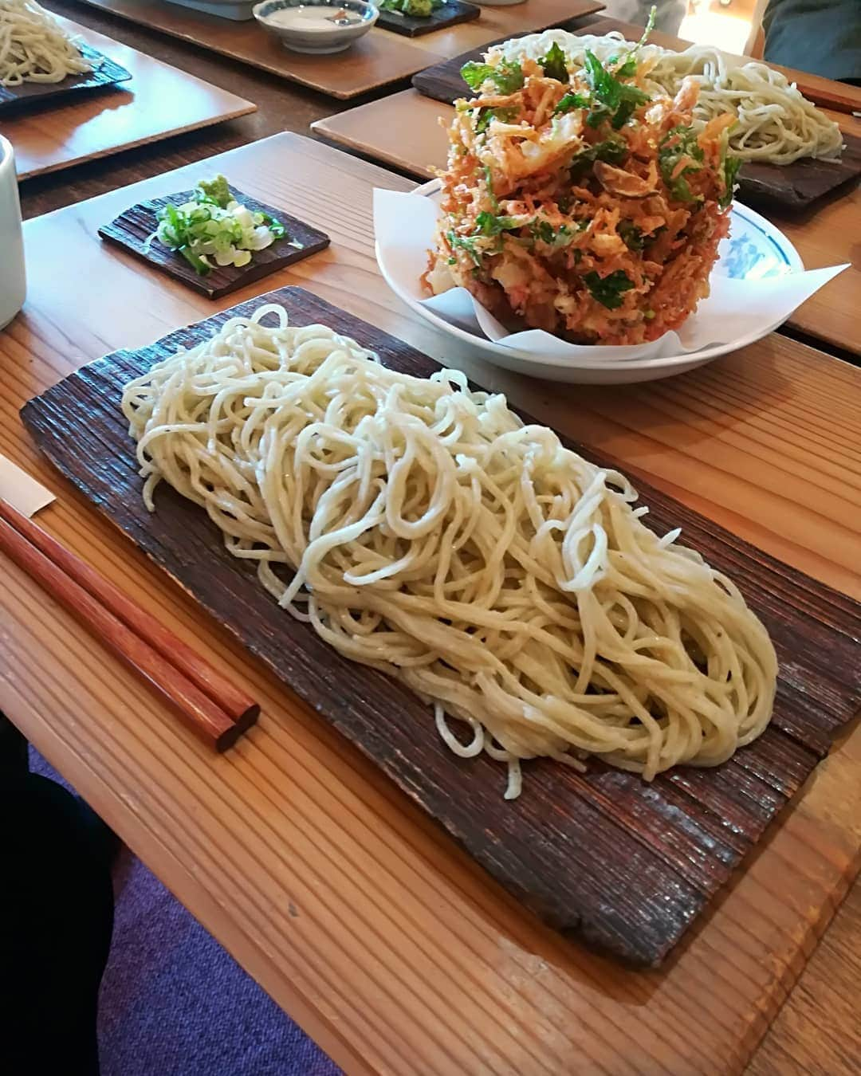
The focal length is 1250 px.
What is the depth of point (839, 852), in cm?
40.9
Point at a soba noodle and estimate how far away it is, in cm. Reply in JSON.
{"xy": [457, 549], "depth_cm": 44.1}
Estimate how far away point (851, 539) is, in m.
0.50
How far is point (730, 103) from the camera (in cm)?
75.5
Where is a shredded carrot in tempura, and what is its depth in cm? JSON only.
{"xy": [583, 199], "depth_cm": 51.0}
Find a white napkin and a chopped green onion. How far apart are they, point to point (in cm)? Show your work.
White napkin: at (461, 309), depth ≈ 55.8 cm
Chopped green onion: at (215, 228), depth ≈ 60.7 cm
Gap across the image ≈ 12.8 cm
Depth gap = 60.7 − 55.8 = 4.9 cm
Distance = √(gap across the image² + depth gap²) = √(12.8² + 4.9²) = 13.7 cm
